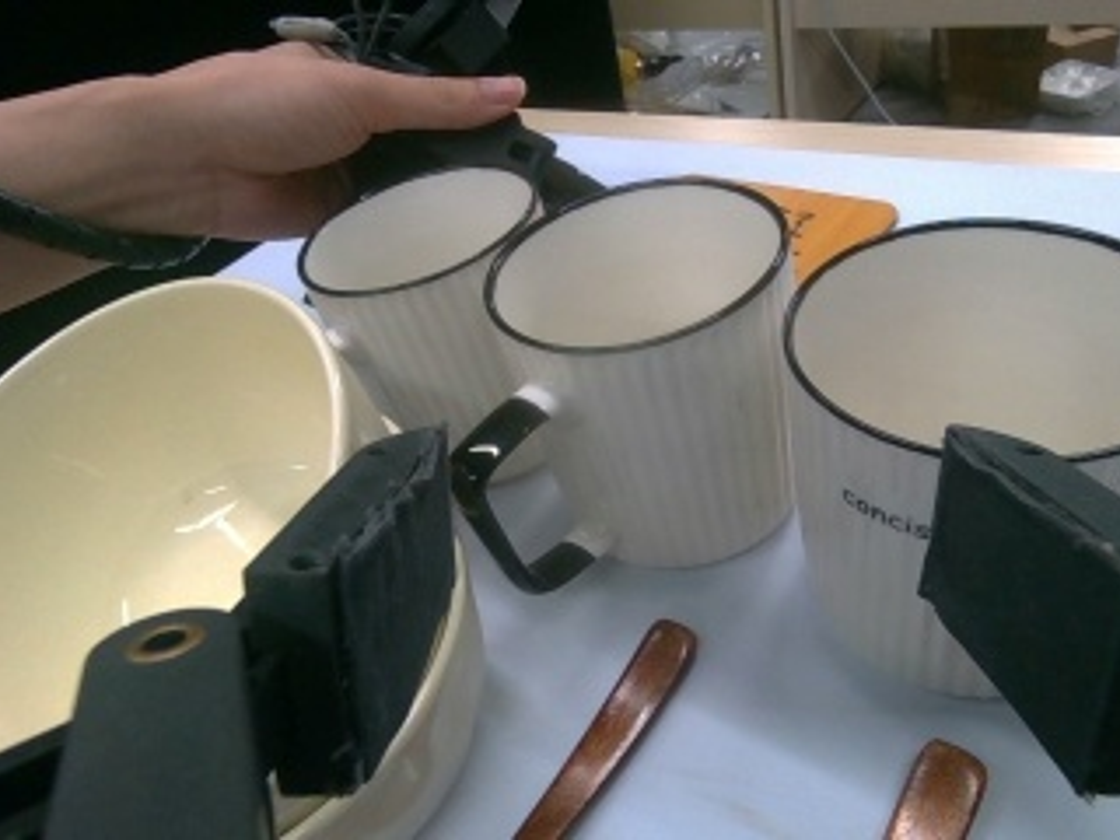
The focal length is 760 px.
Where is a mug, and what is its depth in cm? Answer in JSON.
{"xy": [635, 288], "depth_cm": 25.9}
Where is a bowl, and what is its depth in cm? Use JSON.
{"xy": [89, 505], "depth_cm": 19.7}
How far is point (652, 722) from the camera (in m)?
0.214
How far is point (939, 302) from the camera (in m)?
0.207
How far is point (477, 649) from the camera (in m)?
0.201
